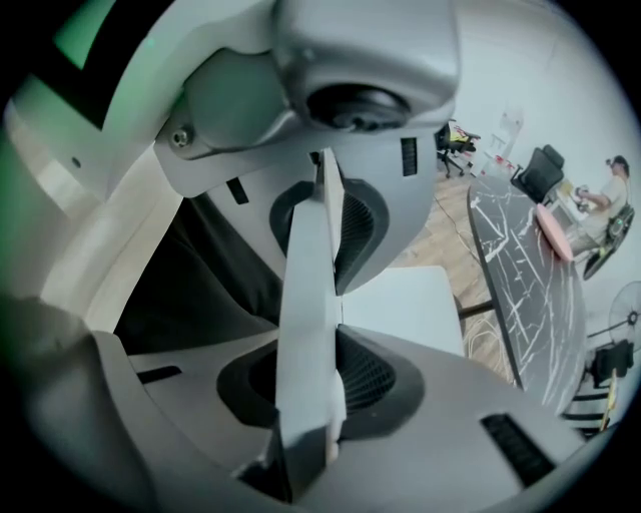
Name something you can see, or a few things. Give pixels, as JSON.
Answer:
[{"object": "table", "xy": [532, 290]}, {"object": "seat", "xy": [401, 307]}]

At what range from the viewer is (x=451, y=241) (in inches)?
41.21

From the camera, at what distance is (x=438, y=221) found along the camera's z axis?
45.33 inches

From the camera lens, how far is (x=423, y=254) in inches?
39.54

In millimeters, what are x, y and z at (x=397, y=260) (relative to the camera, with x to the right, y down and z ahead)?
(515, 32, 996)

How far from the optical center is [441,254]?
99.4 cm

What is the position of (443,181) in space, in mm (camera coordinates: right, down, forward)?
(1452, -892, 1448)

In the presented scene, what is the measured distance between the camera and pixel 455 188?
1.391 meters

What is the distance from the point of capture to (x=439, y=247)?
102.5 centimetres

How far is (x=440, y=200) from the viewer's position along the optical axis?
1282 mm

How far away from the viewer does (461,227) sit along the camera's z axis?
1115 mm
